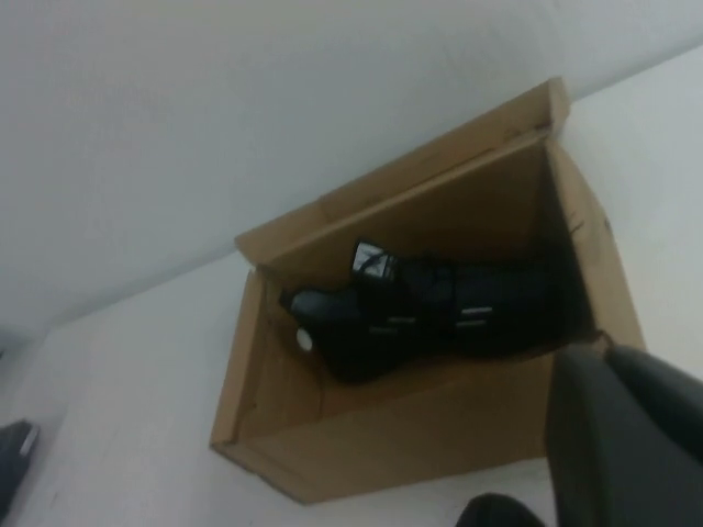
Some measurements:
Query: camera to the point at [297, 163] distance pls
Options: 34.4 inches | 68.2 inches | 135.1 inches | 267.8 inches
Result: 34.4 inches
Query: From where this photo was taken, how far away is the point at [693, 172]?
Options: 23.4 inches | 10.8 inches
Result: 23.4 inches
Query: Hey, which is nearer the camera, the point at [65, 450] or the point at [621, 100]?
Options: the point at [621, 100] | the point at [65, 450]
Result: the point at [621, 100]
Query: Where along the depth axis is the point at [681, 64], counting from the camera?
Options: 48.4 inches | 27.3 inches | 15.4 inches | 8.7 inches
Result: 27.3 inches
